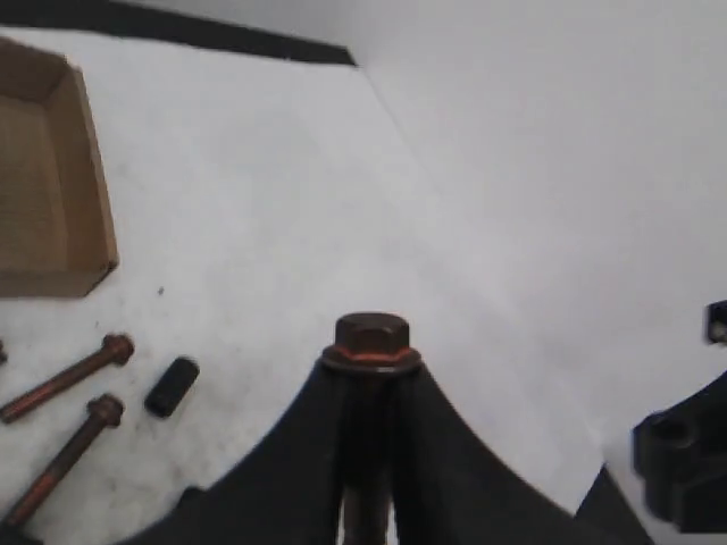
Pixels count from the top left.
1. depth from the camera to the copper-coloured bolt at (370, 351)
Around 108mm.
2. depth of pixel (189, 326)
Around 386mm.
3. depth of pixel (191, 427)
Around 350mm.
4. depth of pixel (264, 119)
Around 571mm.
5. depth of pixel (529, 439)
Around 599mm.
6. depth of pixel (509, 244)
Around 721mm.
